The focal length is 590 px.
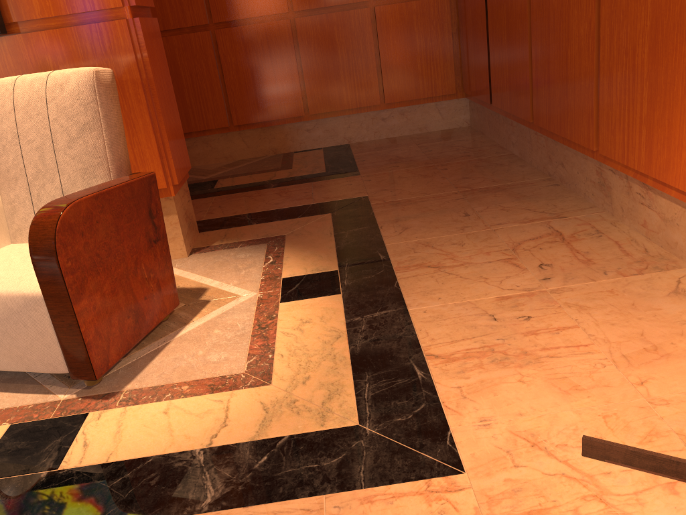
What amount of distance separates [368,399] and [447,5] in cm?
381

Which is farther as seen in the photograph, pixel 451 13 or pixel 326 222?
pixel 451 13

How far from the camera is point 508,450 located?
141 cm

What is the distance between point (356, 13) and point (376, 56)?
367mm

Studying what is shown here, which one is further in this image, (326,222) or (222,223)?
(222,223)

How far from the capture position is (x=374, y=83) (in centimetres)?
482

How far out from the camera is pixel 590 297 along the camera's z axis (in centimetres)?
203

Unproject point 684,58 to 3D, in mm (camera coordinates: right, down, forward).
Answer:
(1106, -566, 1920)

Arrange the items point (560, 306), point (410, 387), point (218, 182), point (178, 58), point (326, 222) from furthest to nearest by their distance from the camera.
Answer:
point (178, 58) → point (218, 182) → point (326, 222) → point (560, 306) → point (410, 387)

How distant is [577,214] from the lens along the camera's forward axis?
277 cm

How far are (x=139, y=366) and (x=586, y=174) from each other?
221cm

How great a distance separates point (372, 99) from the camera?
4.86 m

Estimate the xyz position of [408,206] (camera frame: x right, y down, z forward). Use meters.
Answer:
(0.36, -0.15, 3.23)

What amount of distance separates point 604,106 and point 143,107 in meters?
2.00

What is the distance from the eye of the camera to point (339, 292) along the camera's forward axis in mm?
2332

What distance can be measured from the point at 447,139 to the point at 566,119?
1778 millimetres

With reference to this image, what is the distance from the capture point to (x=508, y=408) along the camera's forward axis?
1.55m

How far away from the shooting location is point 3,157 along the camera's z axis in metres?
2.20

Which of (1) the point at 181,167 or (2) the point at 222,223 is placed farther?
(2) the point at 222,223

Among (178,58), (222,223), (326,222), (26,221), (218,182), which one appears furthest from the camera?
(178,58)

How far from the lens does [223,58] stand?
469cm

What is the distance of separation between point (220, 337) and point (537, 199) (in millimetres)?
1795

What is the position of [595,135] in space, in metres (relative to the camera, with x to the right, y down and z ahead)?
(1.12, -0.44, 2.65)
